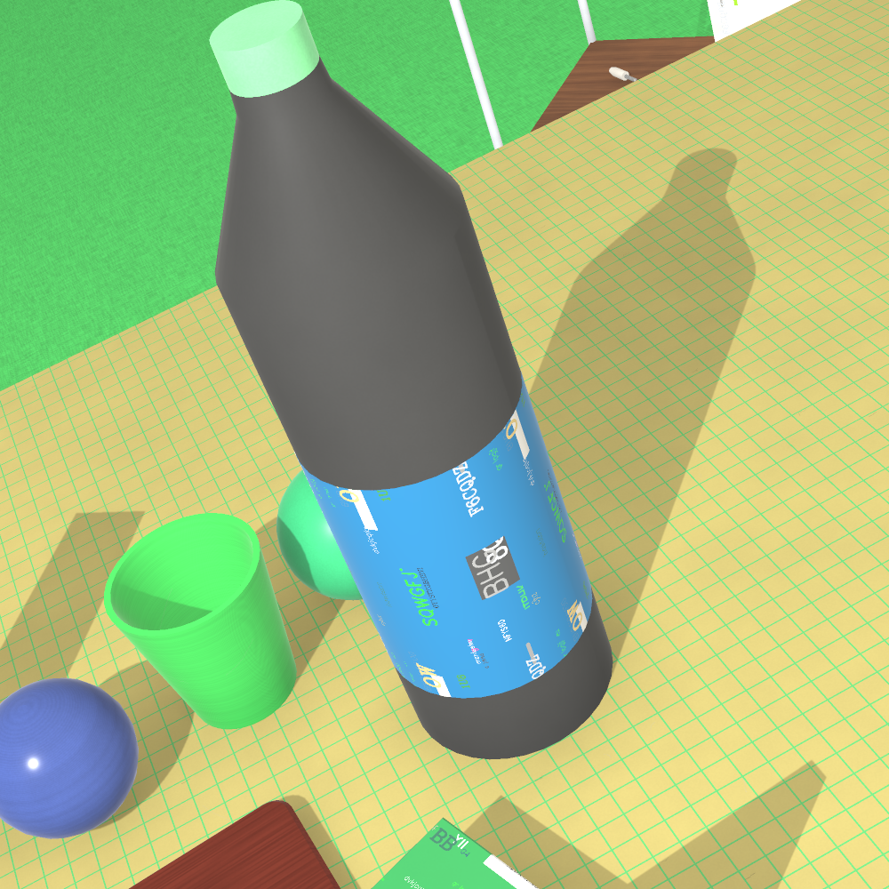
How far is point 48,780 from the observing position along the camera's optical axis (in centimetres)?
63.7

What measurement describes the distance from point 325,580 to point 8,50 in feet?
10.799

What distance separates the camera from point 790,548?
2.248 ft

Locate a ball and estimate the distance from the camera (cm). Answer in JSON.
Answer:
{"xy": [64, 757], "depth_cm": 63.8}

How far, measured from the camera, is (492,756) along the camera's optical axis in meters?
0.645

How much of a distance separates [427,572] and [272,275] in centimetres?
13.3

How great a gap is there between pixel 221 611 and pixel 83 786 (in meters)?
0.090

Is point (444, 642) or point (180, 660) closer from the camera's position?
point (444, 642)

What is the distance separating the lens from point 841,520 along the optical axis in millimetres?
689

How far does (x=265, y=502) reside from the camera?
2.658 feet

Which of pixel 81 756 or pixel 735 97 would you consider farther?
pixel 735 97

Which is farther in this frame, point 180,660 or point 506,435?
point 180,660

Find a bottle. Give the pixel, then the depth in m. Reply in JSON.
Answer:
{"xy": [403, 399], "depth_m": 0.523}

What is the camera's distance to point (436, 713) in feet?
2.097

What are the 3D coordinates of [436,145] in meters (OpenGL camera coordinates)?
(-0.013, 0.528, -2.793)

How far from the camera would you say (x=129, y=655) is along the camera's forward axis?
754 millimetres

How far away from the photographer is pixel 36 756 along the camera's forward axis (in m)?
0.637

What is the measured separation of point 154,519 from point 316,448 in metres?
0.301

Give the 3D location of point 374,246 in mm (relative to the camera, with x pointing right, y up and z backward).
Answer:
(-22, 62, -495)
